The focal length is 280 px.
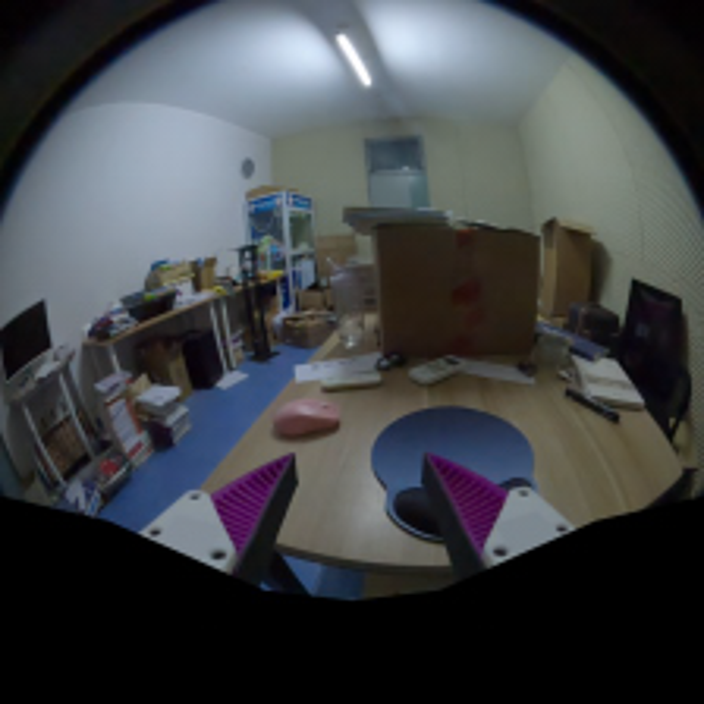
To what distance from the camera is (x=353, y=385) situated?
53.8 cm

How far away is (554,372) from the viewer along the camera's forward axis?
511 mm

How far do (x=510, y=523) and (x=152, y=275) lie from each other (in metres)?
2.60

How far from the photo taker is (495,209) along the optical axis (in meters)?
3.19

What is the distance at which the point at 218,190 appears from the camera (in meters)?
2.64

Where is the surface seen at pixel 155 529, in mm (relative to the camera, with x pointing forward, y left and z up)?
(62, 72, -65)

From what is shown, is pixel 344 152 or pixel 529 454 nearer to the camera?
pixel 529 454

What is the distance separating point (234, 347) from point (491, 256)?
2.59 m

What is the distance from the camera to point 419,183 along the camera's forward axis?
10.935 ft

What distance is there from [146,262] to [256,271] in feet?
3.83

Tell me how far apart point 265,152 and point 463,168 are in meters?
3.09

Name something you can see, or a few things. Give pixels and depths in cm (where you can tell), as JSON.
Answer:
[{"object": "dark monitor", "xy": [655, 341]}, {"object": "large cardboard box", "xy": [457, 284], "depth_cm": 58.3}, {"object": "dark blue round mouse mat", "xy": [466, 441], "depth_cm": 35.4}, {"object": "round wooden table", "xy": [341, 473], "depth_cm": 33.0}]

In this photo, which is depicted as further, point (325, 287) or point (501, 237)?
point (325, 287)

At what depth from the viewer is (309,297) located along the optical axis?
131.17 inches

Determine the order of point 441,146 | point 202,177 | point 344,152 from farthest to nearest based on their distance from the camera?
point 344,152 → point 441,146 → point 202,177

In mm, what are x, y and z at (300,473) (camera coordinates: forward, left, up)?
(334, 69, -160)

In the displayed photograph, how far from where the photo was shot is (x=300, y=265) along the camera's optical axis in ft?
11.27

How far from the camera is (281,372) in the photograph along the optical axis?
244.4 centimetres
